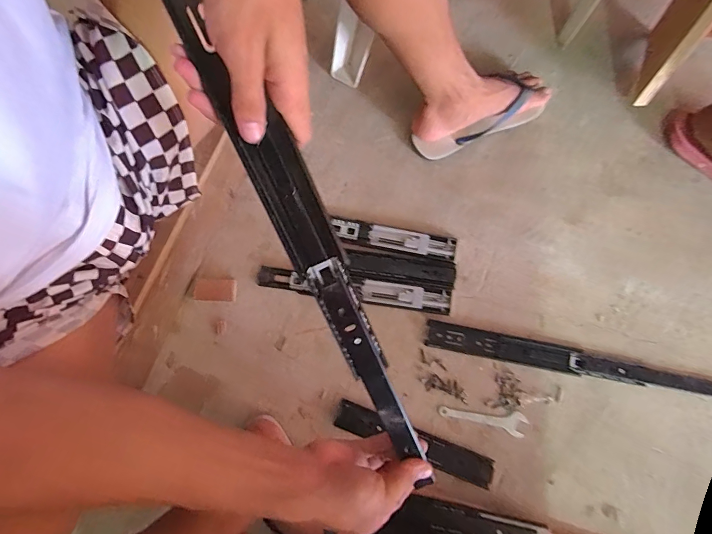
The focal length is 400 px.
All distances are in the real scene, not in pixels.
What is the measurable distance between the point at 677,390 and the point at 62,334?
34.43 inches

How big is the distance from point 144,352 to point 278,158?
0.427 meters

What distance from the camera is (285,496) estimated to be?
31.9 cm

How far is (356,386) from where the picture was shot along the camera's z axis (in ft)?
2.137

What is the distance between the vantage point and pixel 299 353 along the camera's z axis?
66.0cm

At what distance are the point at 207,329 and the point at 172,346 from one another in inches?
2.54

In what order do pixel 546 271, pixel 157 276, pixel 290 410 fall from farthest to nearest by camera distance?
pixel 546 271 > pixel 290 410 > pixel 157 276

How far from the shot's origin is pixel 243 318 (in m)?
0.658

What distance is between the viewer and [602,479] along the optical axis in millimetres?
677

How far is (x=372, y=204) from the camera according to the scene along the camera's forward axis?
714 millimetres

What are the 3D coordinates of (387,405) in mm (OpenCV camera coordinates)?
(27, 128, 377)

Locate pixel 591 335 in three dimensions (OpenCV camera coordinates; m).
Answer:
(0.383, 0.113, 0.714)

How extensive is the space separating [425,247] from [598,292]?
0.300 m

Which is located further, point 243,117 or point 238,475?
point 238,475

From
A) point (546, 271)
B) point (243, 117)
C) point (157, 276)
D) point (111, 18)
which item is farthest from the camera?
point (546, 271)

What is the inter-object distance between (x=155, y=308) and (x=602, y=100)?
0.865m

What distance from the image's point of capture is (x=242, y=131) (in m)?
0.286

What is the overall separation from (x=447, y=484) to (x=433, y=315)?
0.259m

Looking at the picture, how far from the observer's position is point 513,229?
2.413ft

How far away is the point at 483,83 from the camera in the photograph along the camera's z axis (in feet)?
2.181

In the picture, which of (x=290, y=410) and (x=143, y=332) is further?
(x=290, y=410)

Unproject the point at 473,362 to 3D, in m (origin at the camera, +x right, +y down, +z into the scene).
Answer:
(0.188, 0.156, 0.682)

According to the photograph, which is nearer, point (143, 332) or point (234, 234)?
point (143, 332)
